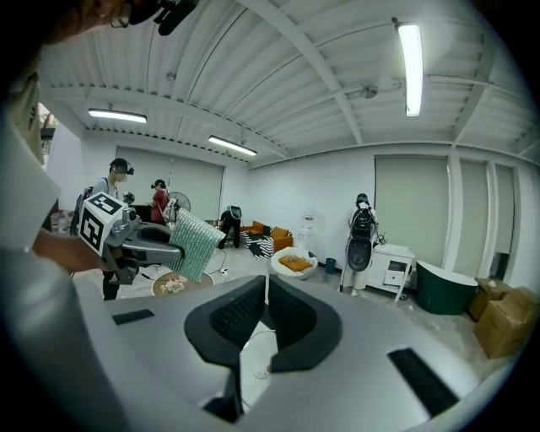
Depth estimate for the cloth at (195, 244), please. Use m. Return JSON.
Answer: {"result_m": 0.19}
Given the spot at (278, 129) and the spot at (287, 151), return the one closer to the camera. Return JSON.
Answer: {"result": "spot at (278, 129)"}
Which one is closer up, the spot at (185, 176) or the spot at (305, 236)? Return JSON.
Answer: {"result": "spot at (305, 236)"}
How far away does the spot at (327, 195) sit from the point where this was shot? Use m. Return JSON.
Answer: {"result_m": 2.77}
